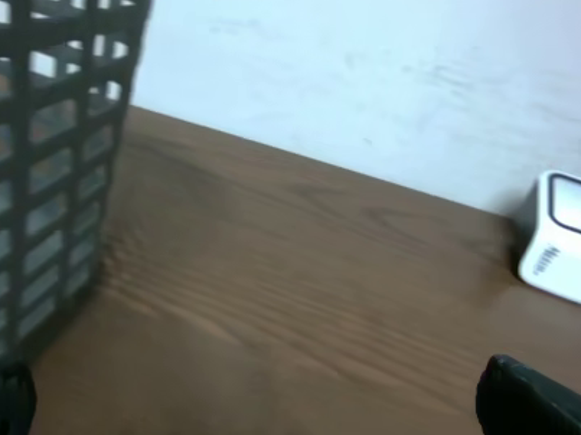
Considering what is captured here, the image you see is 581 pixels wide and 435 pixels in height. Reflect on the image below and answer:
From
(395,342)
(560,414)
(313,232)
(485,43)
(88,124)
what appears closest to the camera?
(560,414)

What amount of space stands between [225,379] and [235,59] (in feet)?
1.375

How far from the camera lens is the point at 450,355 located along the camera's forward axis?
1.233 ft

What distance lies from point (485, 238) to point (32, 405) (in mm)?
547

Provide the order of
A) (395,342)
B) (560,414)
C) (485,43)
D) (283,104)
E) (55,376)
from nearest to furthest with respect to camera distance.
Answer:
(560,414) → (55,376) → (395,342) → (485,43) → (283,104)

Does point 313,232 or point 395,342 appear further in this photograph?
point 313,232

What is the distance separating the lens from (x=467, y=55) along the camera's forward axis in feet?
1.802

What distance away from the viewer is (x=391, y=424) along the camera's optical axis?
0.305 metres

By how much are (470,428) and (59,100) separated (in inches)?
12.42

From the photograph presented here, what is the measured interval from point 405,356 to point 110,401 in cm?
21.5

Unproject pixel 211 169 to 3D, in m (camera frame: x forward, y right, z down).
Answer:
(0.532, -0.092, -0.055)

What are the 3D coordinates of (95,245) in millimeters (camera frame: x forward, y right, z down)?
(267, -115, 17)

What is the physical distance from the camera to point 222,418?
0.274 metres

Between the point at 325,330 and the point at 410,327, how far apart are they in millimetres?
77

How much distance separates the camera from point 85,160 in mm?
209

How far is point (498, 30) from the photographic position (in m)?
0.533

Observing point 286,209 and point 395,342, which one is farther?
point 286,209

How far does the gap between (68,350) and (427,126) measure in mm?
481

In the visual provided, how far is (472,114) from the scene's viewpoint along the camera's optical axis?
1.904ft

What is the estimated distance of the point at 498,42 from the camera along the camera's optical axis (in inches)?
21.19

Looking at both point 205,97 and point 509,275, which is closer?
point 509,275

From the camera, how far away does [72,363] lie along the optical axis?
0.274 meters

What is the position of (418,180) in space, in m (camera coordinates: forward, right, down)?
(0.631, 0.167, -0.049)
